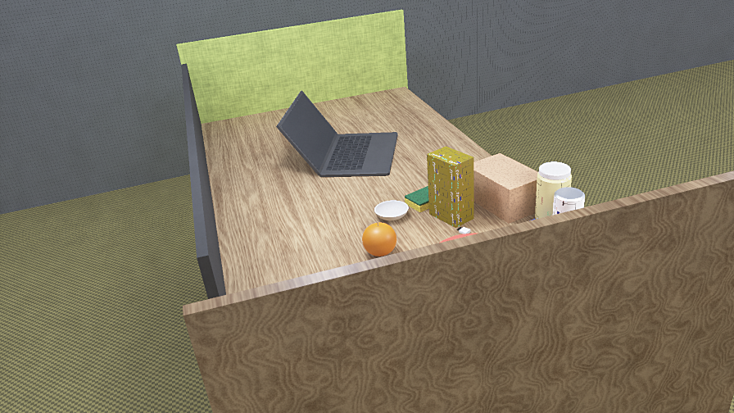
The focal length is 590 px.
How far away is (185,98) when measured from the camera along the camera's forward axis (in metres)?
1.831

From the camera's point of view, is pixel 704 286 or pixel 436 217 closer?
pixel 704 286

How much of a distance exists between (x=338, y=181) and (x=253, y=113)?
2.497 ft

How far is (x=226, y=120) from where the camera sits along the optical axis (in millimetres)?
2332

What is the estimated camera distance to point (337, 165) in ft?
6.042

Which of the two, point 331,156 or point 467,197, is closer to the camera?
point 467,197

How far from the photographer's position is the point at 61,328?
7.773 ft

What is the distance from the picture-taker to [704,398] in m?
1.068

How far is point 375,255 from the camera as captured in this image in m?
1.386

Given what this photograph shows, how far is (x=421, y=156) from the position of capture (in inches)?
73.81

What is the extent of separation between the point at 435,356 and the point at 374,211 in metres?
0.756

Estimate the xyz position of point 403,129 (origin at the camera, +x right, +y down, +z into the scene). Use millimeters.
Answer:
(129, -273, 2092)

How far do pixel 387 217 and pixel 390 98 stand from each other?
98.5 centimetres

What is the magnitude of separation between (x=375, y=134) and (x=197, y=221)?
39.59 inches

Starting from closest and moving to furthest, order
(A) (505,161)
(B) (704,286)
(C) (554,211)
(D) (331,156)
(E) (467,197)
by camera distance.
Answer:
(B) (704,286) → (C) (554,211) → (E) (467,197) → (A) (505,161) → (D) (331,156)

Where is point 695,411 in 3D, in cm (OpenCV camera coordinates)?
(59.7, 37.3, 107.9)

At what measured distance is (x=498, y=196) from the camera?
1.485 m
